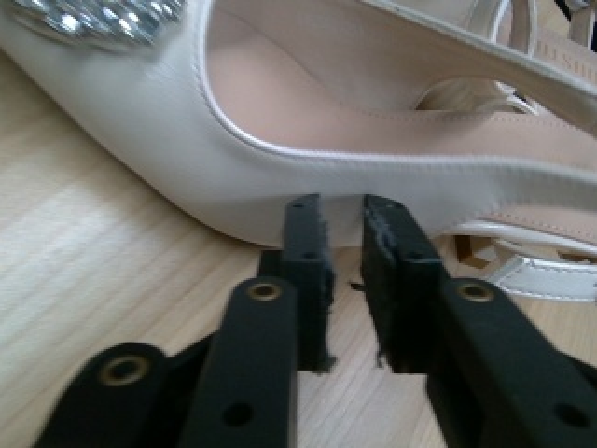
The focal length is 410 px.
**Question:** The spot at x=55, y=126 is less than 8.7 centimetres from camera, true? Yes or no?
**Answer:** no

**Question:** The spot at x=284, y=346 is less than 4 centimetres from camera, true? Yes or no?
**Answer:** no

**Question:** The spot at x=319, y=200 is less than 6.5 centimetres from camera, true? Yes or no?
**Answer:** no

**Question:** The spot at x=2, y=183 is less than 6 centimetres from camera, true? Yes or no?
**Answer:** no

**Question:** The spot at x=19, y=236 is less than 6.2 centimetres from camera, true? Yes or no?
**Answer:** no

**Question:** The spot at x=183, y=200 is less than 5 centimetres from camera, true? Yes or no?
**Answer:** no

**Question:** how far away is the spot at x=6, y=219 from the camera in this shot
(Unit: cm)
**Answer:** roughly 10 centimetres

